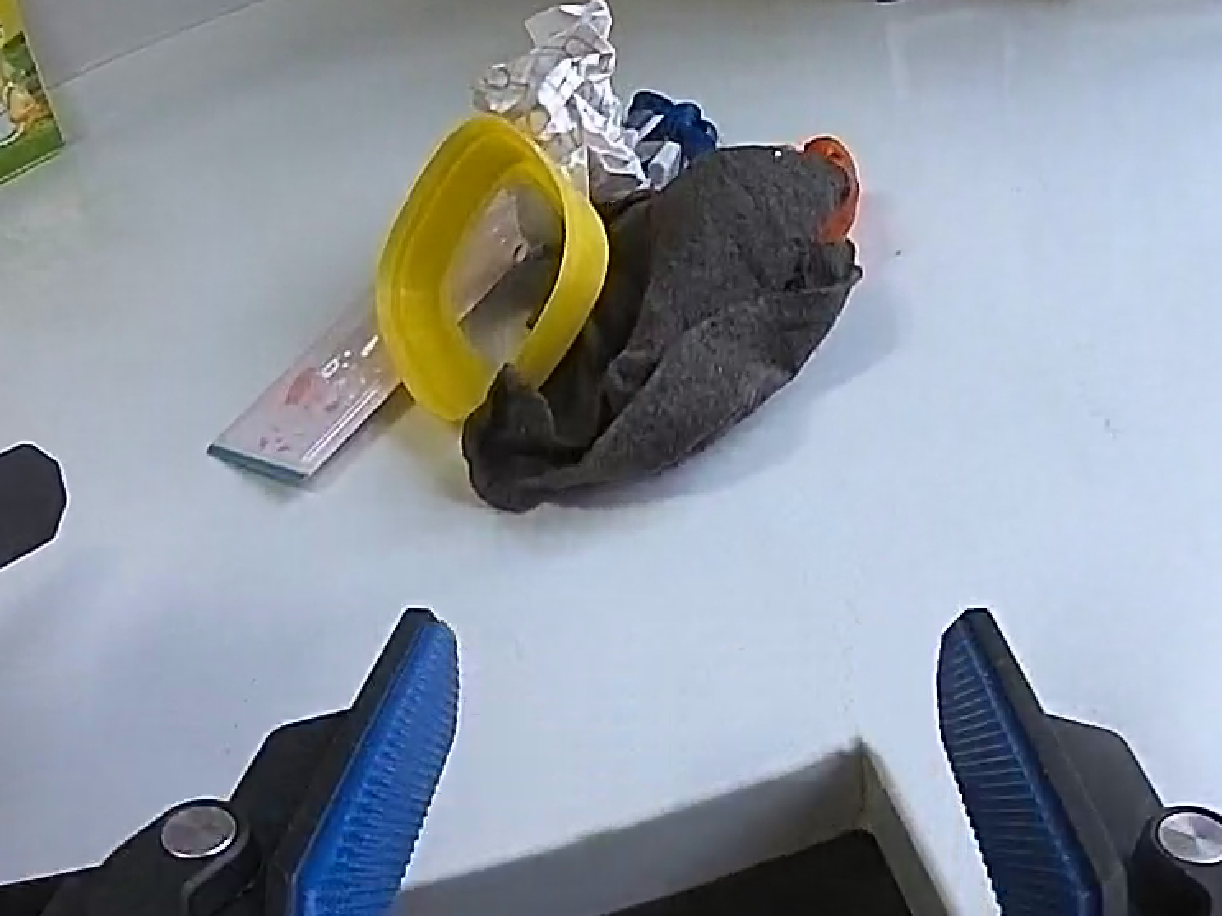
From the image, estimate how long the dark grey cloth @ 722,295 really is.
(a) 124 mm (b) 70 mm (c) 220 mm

a

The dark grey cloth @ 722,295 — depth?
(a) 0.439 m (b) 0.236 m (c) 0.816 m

b

